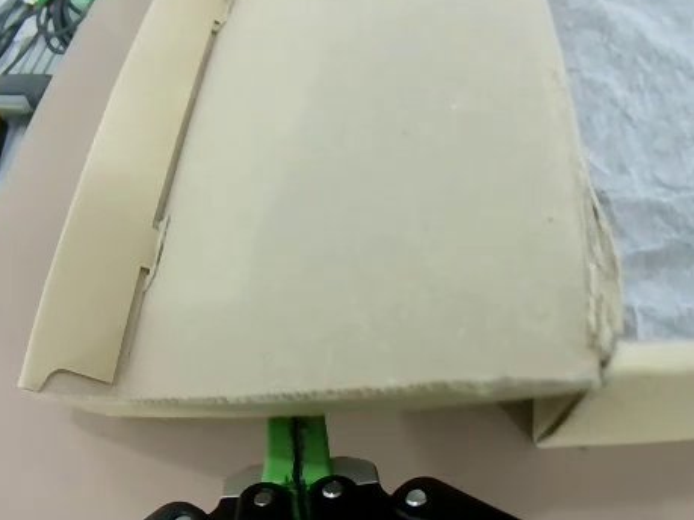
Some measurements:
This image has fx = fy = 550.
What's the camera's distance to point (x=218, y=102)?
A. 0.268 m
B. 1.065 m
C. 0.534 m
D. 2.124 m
A
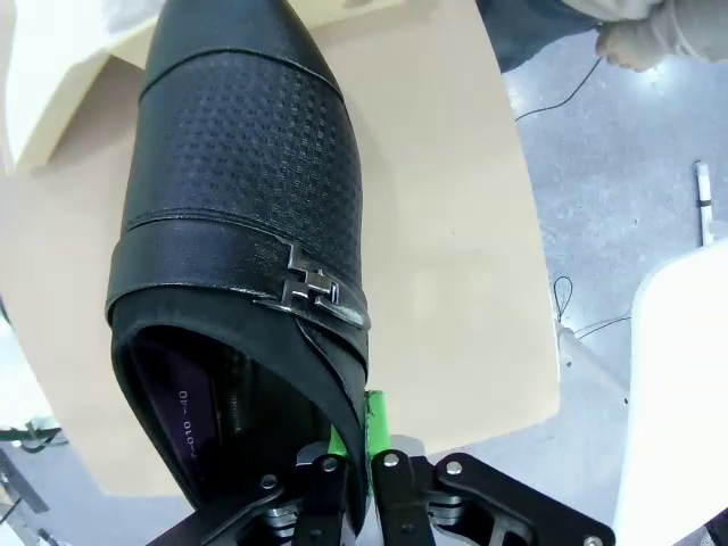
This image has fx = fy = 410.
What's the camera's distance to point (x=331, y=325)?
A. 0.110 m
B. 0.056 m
A
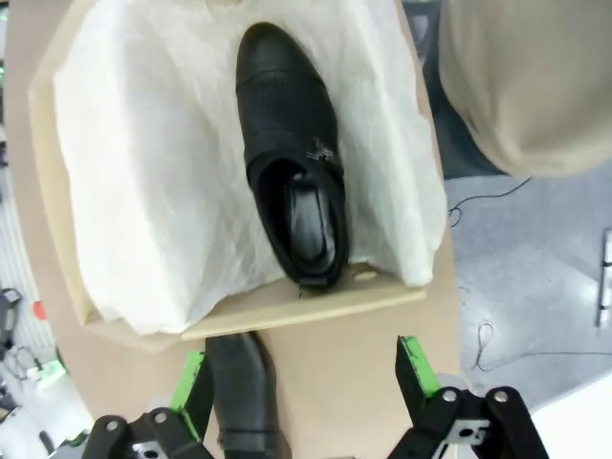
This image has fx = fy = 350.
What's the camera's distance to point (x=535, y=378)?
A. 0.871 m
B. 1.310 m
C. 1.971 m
B
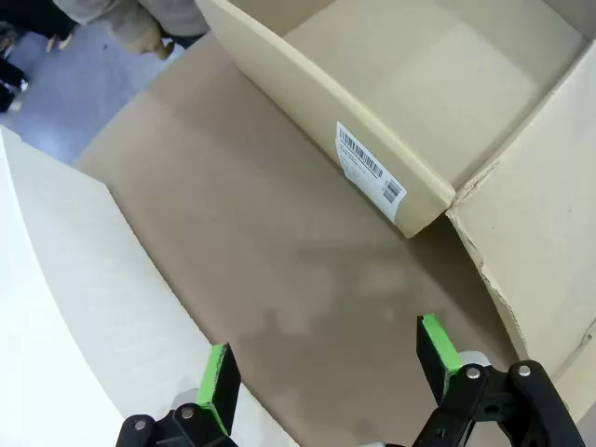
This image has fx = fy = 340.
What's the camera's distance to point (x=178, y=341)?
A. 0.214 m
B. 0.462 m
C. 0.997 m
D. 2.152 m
A
